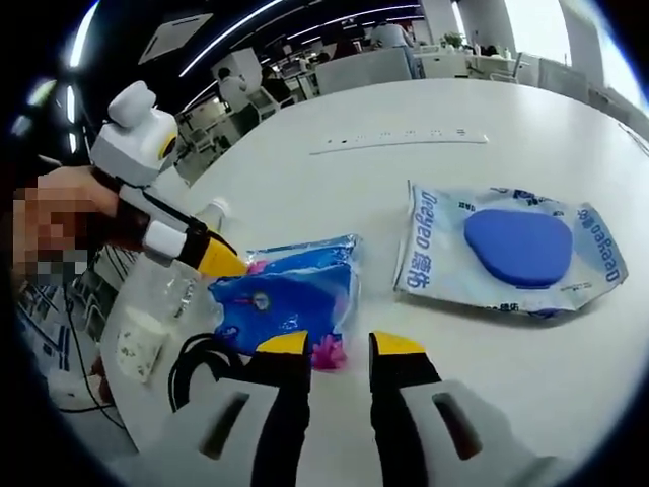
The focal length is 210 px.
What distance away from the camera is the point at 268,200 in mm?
296

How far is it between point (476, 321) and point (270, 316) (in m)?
0.147

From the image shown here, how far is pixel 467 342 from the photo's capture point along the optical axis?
0.343ft

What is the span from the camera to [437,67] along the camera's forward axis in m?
1.815

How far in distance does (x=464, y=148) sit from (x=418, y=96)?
32.3cm

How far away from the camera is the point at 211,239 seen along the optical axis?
0.154m

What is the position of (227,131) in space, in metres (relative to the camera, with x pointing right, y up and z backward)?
(-2.091, 2.050, -3.438)

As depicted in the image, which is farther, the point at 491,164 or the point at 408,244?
the point at 491,164

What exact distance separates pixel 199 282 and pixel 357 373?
0.212 meters

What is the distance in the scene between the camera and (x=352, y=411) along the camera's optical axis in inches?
3.93

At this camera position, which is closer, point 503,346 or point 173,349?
point 503,346

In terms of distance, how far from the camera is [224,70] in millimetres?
2265

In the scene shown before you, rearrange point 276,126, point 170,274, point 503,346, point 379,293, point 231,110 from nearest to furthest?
point 503,346 → point 379,293 → point 170,274 → point 276,126 → point 231,110

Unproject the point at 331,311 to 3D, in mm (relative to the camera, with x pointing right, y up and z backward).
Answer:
(-2, -48, -132)

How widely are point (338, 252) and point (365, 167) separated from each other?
0.149 meters

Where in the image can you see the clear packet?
[508,255]

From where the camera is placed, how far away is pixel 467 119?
0.293m

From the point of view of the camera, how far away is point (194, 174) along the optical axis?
11.742ft
